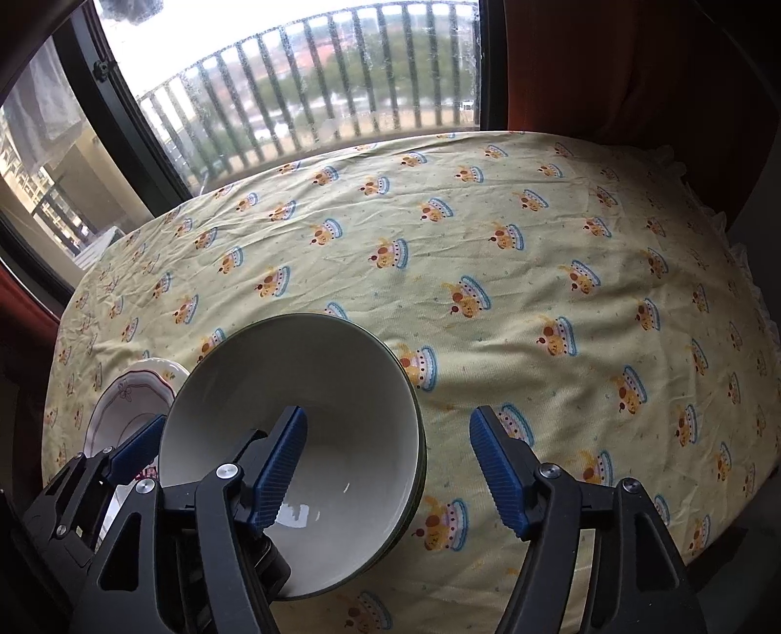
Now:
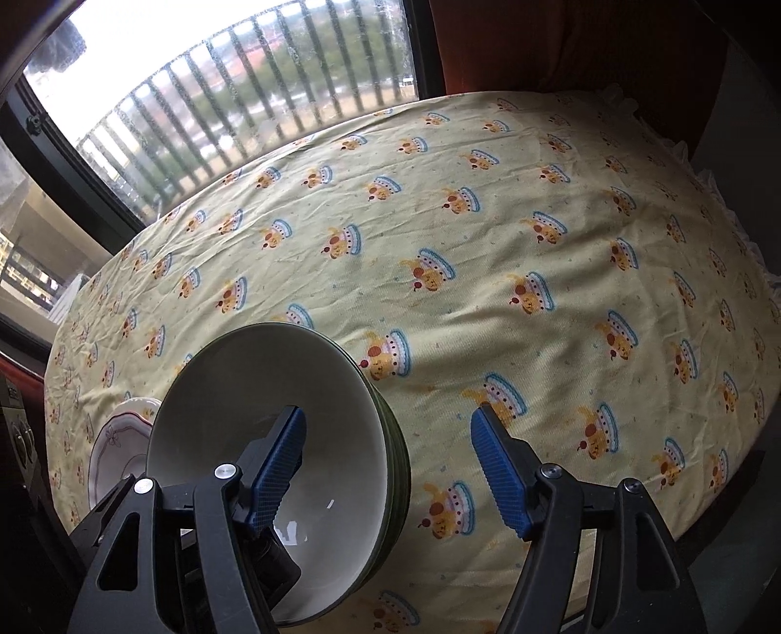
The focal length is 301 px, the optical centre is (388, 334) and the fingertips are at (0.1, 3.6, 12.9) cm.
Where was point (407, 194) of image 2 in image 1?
[458, 220]
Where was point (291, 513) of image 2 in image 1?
[304, 497]
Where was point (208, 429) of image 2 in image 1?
[232, 409]
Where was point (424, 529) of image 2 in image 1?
[417, 538]
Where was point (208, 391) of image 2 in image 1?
[238, 373]
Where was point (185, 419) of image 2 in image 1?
[209, 396]
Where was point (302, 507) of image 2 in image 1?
[316, 492]
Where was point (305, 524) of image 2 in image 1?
[318, 508]
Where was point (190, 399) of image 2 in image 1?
[217, 378]
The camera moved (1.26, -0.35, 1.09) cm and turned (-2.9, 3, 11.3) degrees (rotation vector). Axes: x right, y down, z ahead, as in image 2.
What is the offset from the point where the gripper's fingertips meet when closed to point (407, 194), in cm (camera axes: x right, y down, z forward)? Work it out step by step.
In image 1: (458, 220)
Lens distortion: too large to triangulate
Estimated depth ≈ 27.1 cm
Right of the camera ≈ 1.9 cm
Down from the camera ≈ -13.7 cm
Offset = (right, down, depth) - fingertips = (1.9, -13.7, 27.1) - (0.1, 3.6, 12.9) = (1.8, -17.3, 14.2) cm
Is that point where the fingertips would close? no
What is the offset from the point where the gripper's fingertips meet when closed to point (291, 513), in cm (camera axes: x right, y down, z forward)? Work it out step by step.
In image 1: (304, 497)
Lens distortion: too large to triangulate
Estimated depth ≈ 13.6 cm
Right of the camera ≈ -5.2 cm
Down from the camera ≈ 9.7 cm
Offset = (right, down, depth) - fingertips = (-5.2, 9.7, 13.6) - (0.1, 3.6, 12.9) = (-5.3, 6.1, 0.7) cm
Is that point where the fingertips would close? no
